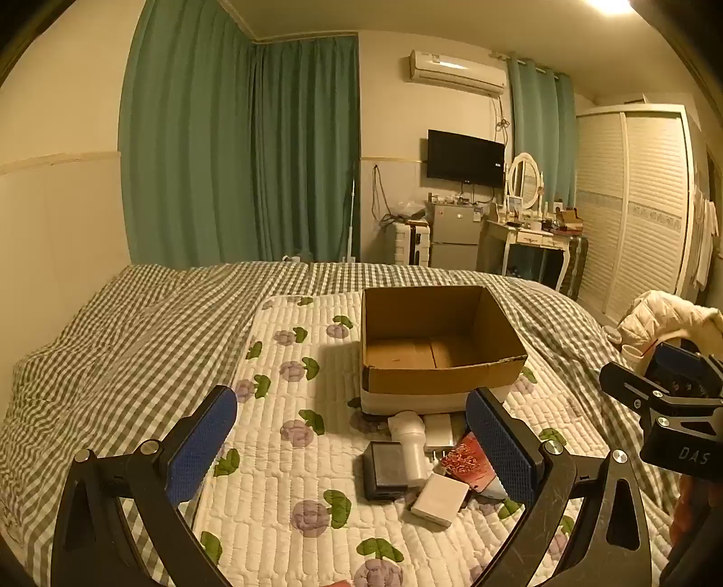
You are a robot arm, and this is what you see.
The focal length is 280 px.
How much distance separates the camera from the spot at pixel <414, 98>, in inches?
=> 72 inches
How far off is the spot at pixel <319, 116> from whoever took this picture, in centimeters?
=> 195 centimeters
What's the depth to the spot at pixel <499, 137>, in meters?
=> 1.91 meters
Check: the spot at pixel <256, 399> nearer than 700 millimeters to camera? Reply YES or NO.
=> YES
